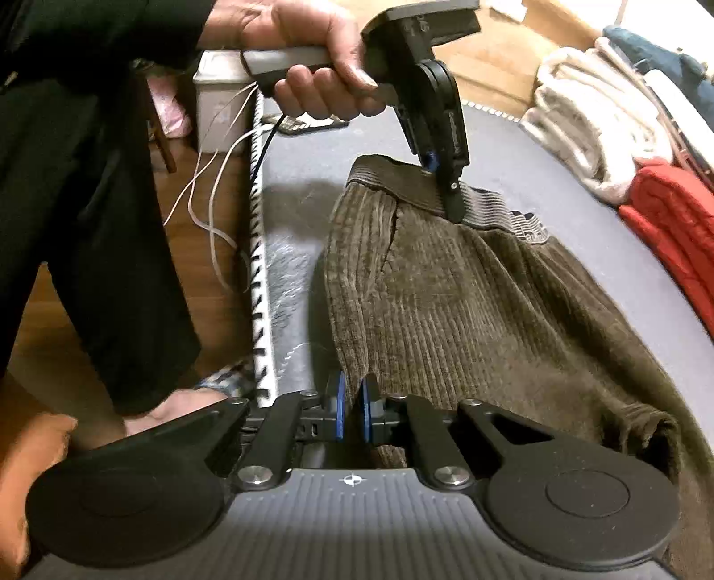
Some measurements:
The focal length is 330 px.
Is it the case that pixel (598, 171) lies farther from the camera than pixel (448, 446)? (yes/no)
Yes.
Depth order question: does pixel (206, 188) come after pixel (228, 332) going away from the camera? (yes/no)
Yes.
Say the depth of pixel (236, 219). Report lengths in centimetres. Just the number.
92.1
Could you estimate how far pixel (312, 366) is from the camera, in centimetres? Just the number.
24.0
